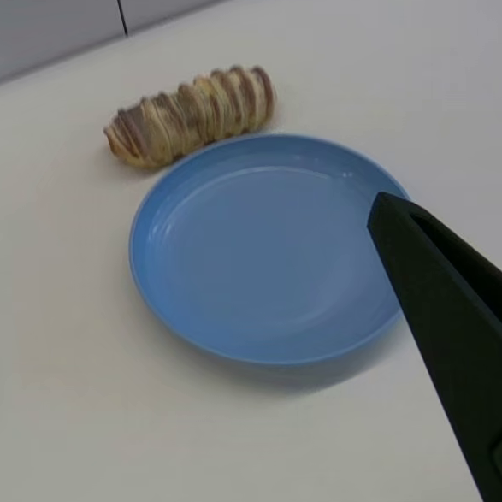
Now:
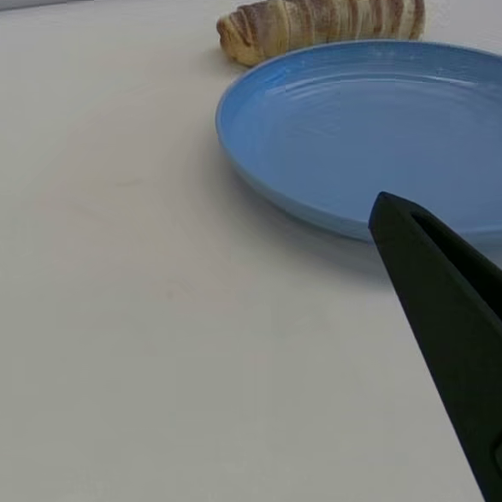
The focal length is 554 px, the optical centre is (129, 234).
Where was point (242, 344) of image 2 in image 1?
[196, 477]
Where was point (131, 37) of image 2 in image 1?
[28, 140]
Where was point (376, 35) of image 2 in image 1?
[239, 124]
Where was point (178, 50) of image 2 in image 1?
[75, 151]
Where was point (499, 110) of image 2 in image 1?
[346, 195]
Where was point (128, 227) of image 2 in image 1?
[85, 379]
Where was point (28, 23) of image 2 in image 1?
out of view
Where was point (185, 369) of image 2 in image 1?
out of view
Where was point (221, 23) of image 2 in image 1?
[108, 135]
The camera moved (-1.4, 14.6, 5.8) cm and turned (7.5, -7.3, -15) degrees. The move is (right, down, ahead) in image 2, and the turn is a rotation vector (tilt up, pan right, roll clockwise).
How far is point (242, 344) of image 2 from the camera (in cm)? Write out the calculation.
Same point in image 1: (196, 477)
Lens distortion: small
With the camera's turn undone = (196, 477) rotated by (-7.5, 7.3, 15) degrees = (194, 594)
Parallax in y = 594 - 344 = 250 px
Pixels from centre = 594 - 234 = 360 px
Depth = (focal length * move down - pixels from centre * move ahead) / parallax = (554 * 14.6 - 360 * 5.8) / 250 = (8088.4 - 2088) / 250 = 6000.4 / 250 = 24.0 cm
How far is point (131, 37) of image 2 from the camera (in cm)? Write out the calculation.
Same point in image 1: (28, 140)
Lens distortion: small
With the camera's turn undone = (28, 140) rotated by (-7.5, 7.3, 15) degrees = (118, 200)
Parallax in y = 200 - 37 = 163 px
Pixels from centre = 200 - 234 = -34 px
Depth = (focal length * move down - pixels from centre * move ahead) / parallax = (554 * 14.6 - (-34) * 5.8) / 163 = (8088.4 - (-197.2)) / 163 = 8285.6 / 163 = 50.8 cm
